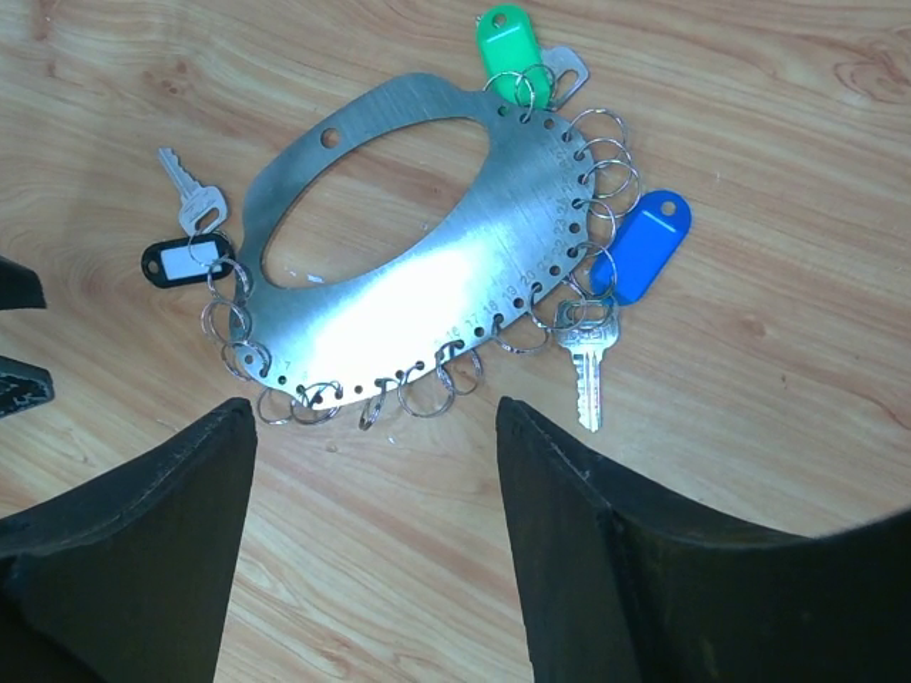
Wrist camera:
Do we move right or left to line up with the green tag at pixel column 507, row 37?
Right, I think.
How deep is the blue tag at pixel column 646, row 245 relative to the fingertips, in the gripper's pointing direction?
Close to 9.5cm.
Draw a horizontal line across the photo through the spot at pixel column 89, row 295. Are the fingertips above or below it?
In the photo, the fingertips are below the spot at pixel column 89, row 295.
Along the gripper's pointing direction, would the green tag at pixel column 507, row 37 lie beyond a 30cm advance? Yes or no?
No.
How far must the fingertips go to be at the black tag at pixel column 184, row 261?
17.0cm in a straight line.
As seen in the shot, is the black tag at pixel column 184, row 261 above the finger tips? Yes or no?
Yes.
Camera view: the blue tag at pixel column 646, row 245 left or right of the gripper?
Right, judging by the image.
